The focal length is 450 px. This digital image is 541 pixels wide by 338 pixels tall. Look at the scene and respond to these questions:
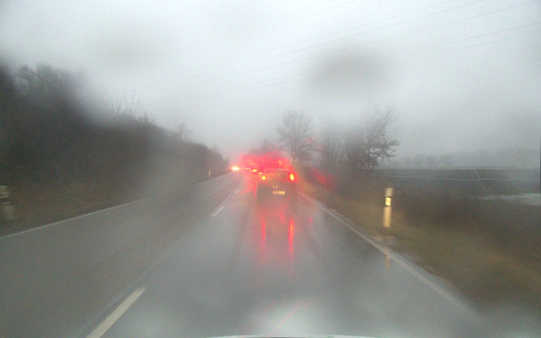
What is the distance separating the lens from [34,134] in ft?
67.0

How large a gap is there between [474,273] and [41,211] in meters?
14.3

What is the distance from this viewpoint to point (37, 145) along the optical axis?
20.7 meters

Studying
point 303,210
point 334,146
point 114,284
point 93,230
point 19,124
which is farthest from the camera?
point 334,146

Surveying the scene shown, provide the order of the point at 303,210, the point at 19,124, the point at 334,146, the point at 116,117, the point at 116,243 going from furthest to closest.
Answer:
1. the point at 334,146
2. the point at 116,117
3. the point at 19,124
4. the point at 303,210
5. the point at 116,243

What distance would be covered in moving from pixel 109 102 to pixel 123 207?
48.3ft

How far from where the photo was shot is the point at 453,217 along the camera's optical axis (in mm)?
15379

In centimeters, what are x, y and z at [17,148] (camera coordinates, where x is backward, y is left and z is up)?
(-1911, 1081, 73)

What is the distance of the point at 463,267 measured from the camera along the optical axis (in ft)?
22.7

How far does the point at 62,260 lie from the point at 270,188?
10822mm

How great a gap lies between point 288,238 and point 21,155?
11814 millimetres

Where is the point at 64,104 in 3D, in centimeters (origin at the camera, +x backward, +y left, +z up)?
(-2479, 1148, 324)

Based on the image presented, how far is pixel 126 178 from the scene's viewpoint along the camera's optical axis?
3246 centimetres

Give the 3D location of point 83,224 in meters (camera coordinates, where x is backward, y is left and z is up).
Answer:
(-12.66, 5.33, -1.55)

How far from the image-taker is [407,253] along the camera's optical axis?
27.9ft

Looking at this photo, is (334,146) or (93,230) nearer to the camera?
(93,230)

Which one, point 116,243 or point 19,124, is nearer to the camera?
point 116,243

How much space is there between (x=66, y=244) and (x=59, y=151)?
15641 millimetres

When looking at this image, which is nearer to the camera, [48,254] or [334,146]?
[48,254]

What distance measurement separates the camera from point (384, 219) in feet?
37.6

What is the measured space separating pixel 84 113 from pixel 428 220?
20288 millimetres

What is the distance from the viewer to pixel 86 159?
84.4 ft

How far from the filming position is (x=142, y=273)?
674 centimetres
